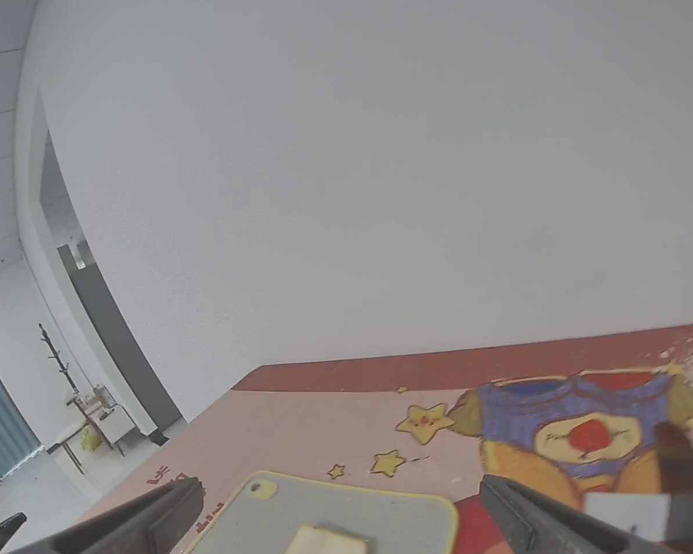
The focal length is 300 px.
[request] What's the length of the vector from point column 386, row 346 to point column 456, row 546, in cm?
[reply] Somewhere around 35.9cm.
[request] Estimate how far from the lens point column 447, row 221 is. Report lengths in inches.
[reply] 15.6in from the camera.
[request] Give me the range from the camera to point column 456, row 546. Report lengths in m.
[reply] Somewhere near 0.156m.
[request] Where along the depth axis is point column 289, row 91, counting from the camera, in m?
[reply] Roughly 0.460m.
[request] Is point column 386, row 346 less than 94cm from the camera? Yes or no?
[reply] yes
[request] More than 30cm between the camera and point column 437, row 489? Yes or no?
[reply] no
